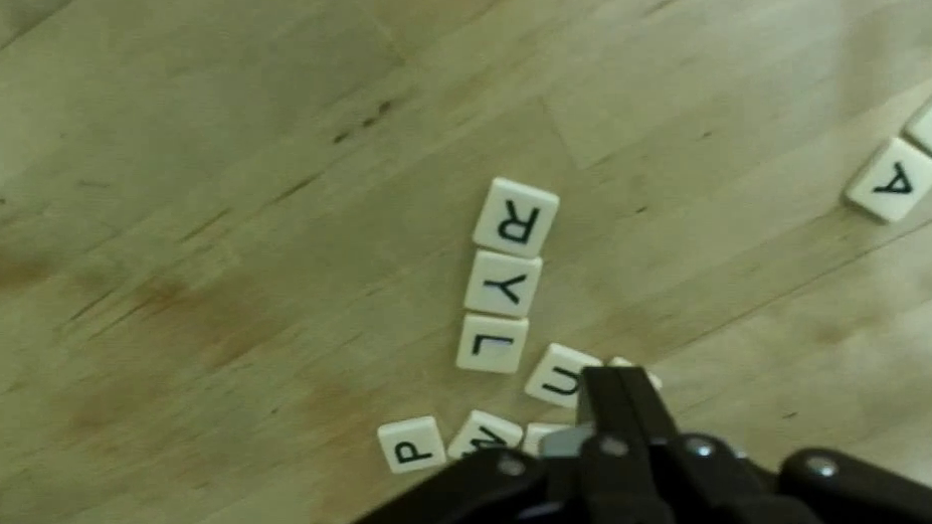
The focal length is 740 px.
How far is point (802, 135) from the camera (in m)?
0.194
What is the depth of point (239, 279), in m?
0.204
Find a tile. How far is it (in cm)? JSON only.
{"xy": [517, 214], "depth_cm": 19.4}
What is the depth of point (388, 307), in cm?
21.3
